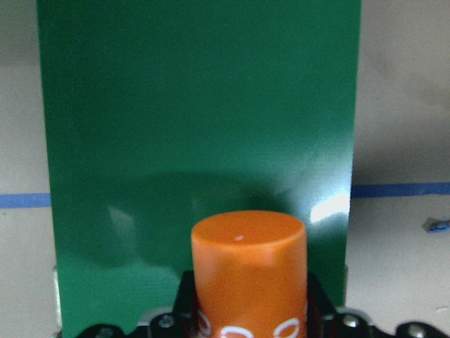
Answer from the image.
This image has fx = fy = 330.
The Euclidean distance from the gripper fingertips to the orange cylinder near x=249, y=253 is 54 millimetres.
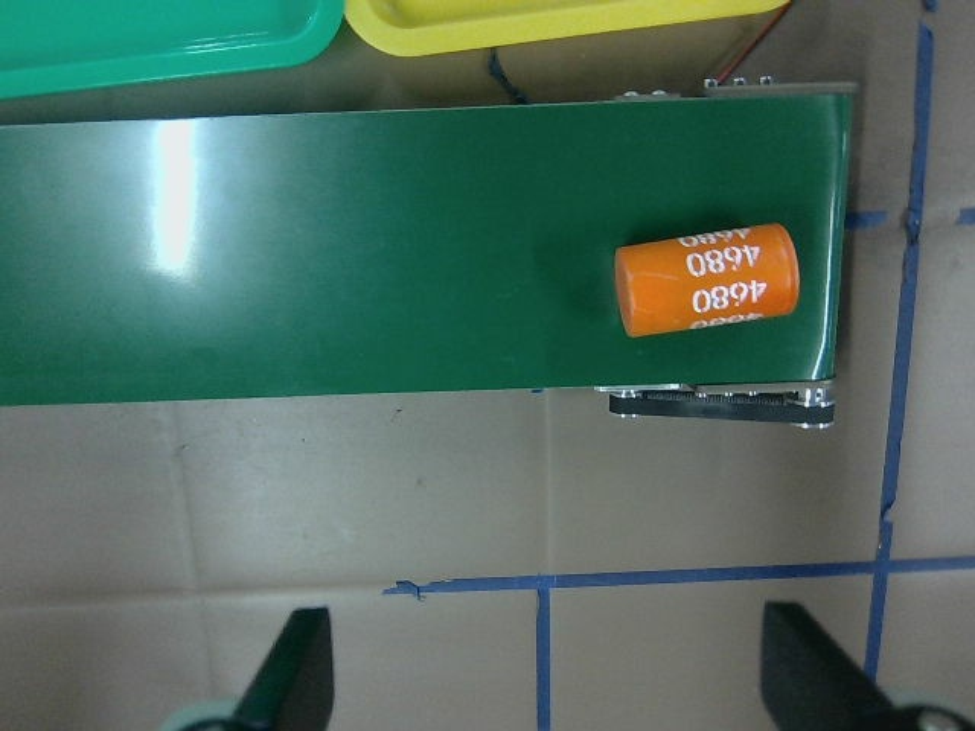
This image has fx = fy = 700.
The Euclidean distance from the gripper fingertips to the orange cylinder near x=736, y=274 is 246 millimetres.
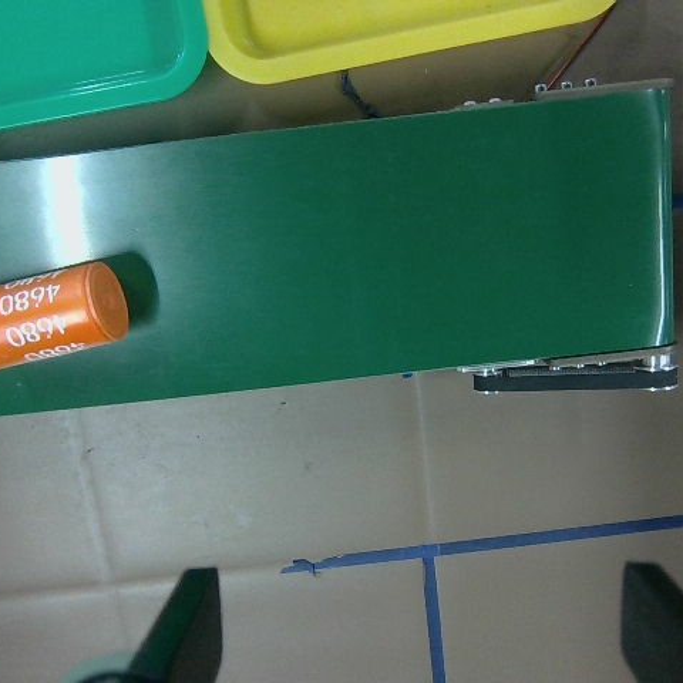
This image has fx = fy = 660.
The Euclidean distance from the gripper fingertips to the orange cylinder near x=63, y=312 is 274 millimetres.
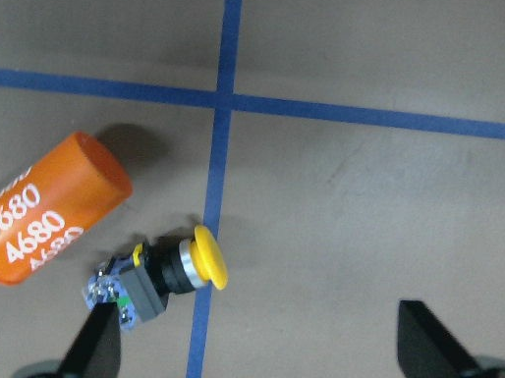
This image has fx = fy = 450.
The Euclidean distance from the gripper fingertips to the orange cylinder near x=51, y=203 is 120 millimetres.
